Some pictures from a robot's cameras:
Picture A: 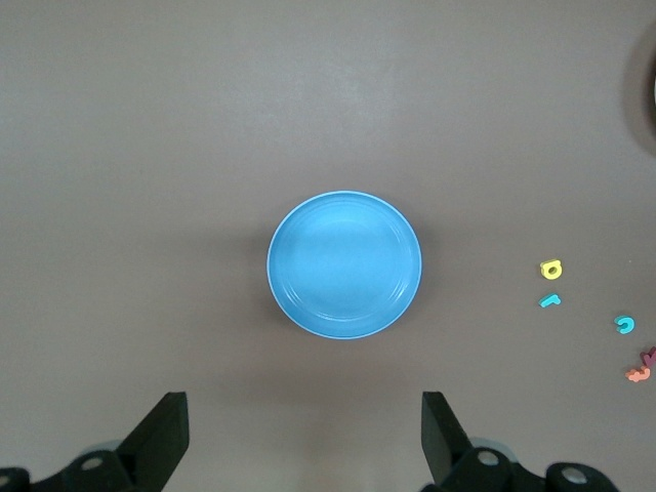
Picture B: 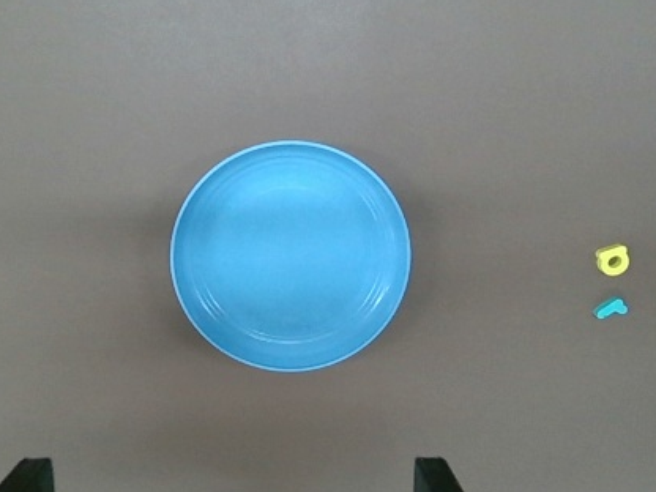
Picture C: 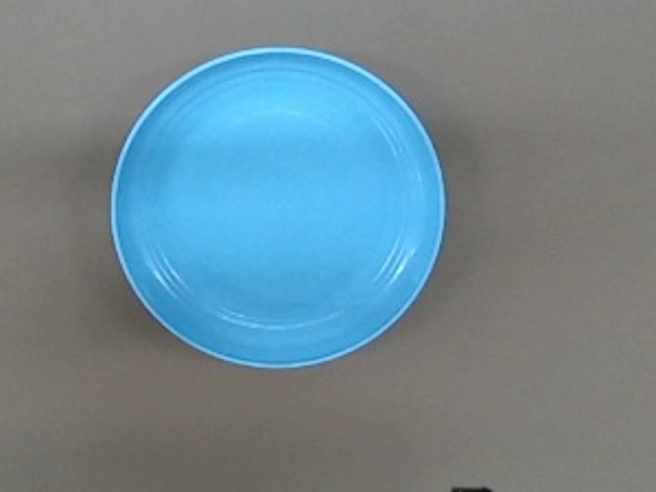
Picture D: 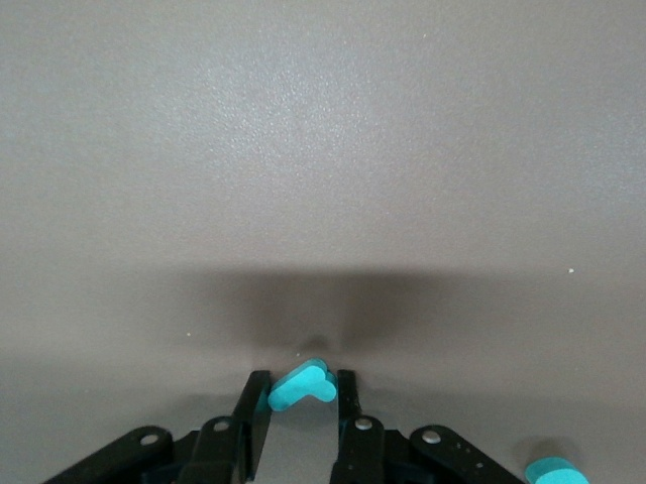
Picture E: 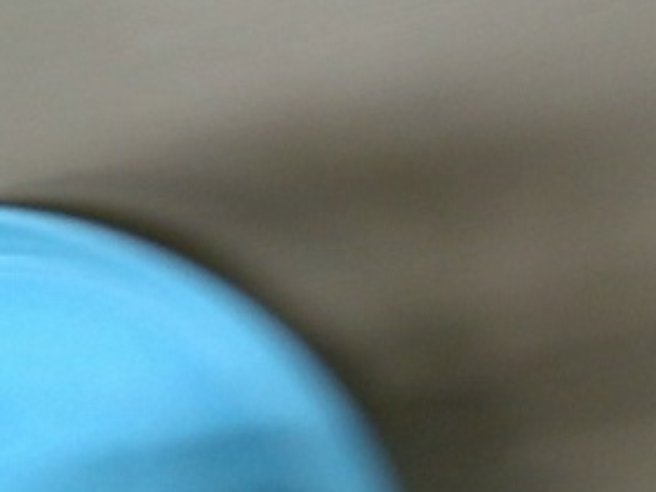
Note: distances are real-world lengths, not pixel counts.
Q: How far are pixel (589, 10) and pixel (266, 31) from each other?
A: about 7.1 centimeters
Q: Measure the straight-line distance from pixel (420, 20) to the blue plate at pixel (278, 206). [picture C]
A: about 14.0 centimeters
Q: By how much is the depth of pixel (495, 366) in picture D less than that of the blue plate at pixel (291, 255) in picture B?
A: 36.7 centimeters
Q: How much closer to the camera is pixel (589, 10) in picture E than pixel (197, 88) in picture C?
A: 28.6 centimeters
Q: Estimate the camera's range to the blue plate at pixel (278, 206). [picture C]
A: about 52.1 centimeters
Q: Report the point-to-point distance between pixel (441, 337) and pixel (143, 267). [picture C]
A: about 19.7 centimeters
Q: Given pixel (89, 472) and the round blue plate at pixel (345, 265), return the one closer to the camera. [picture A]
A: pixel (89, 472)
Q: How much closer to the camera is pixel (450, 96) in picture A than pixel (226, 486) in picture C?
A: 9.7 centimeters
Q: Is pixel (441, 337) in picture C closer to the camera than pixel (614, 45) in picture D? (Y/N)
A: N
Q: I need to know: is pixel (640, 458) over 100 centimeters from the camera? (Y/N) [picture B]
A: N
